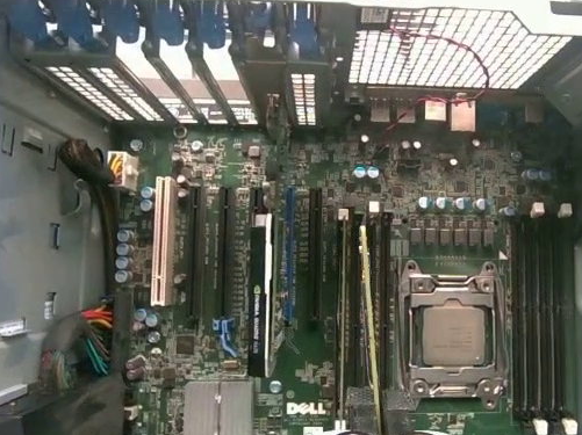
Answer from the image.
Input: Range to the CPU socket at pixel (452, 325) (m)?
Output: 0.316 m
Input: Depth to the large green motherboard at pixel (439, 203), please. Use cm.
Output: 32.2 cm
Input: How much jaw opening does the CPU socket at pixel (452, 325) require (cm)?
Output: 7.0 cm
